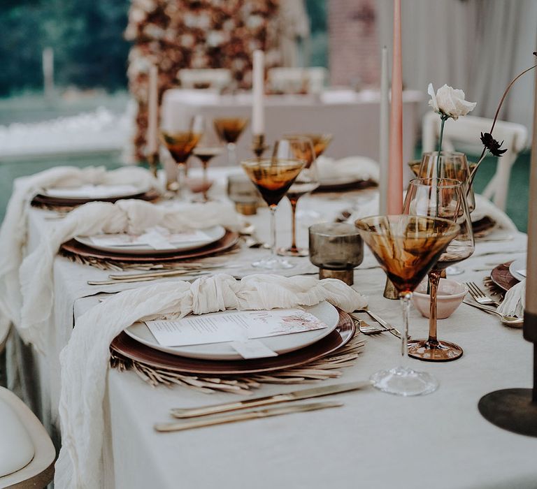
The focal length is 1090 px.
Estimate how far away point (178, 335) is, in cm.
141.9
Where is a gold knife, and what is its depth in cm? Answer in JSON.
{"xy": [268, 399], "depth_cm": 128.7}
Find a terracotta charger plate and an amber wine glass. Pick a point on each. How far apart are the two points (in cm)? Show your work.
Terracotta charger plate: pixel (235, 366), depth ≈ 135.5 cm
Amber wine glass: pixel (456, 251), depth ≈ 142.5 cm
Gap across the image ≈ 31.9 cm
Depth gap = 142.5 - 135.5 = 7.0 cm
Straight-line distance = √(gap across the image² + depth gap²) = √(31.9² + 7.0²) = 32.7 cm
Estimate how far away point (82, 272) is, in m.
1.82
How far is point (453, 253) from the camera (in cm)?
142.2
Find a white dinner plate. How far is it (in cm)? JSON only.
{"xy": [232, 353], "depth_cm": 135.1}
